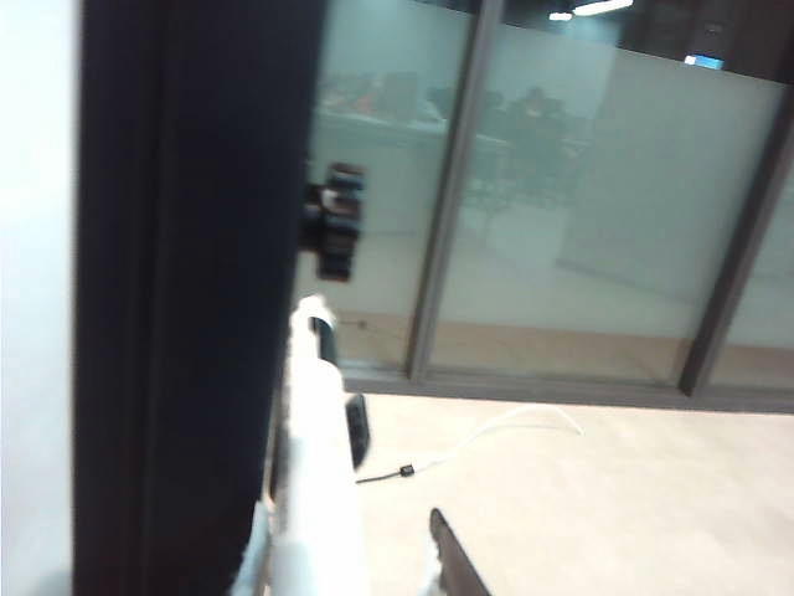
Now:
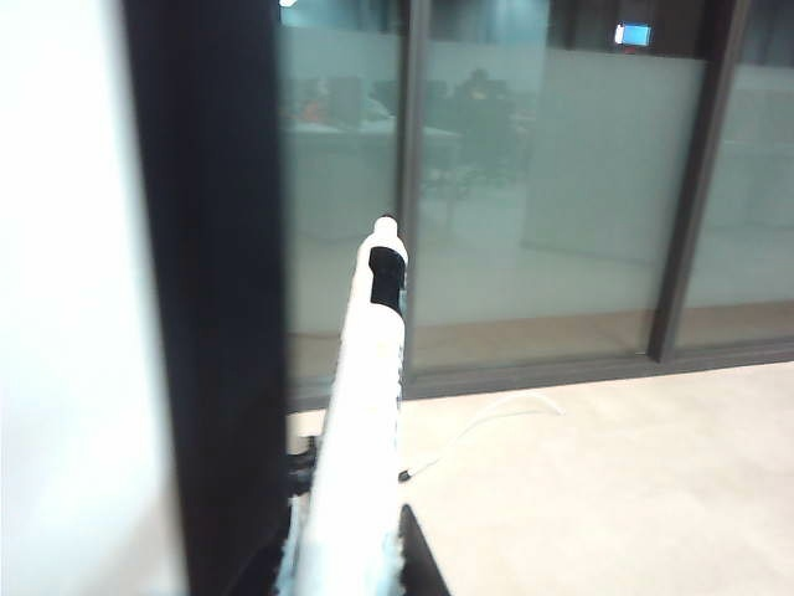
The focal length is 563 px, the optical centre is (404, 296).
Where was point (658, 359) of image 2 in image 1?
[688, 393]
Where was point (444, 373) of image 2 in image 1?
[463, 374]
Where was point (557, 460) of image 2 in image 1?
[570, 480]
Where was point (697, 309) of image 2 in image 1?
[738, 348]
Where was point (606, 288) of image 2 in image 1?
[644, 311]
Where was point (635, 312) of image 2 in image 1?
[671, 341]
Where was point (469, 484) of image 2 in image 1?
[474, 491]
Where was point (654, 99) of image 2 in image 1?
[724, 118]
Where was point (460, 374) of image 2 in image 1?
[479, 378]
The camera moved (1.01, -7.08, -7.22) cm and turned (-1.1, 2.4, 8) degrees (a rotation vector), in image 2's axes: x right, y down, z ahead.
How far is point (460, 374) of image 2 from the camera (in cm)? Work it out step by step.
In image 1: (479, 378)
Lens distortion: small
Without the rotation = (479, 378) rotated by (1.1, -2.4, -8) degrees = (465, 357)
Disparity in y = 357 - 374 = -17 px
Pixels from centre = 357 - 296 = 61 px
Depth = (focal length * move down - pixels from centre * move ahead) / disparity = (563 * (-7.08) - 61 * (-7.22)) / (-17) = (-3986.04 - (-440.42)) / (-17) = -3545.62 / (-17) = 208.6 cm
